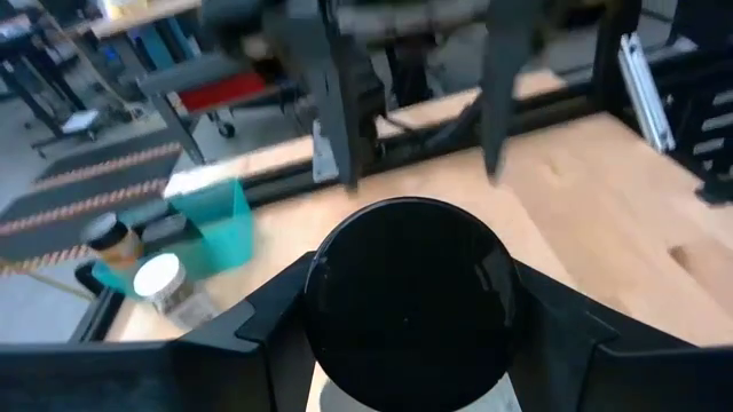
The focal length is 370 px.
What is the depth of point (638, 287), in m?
0.333
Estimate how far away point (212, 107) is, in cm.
213.3
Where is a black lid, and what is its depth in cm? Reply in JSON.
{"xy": [105, 230], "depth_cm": 42.4}
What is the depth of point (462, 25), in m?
0.171
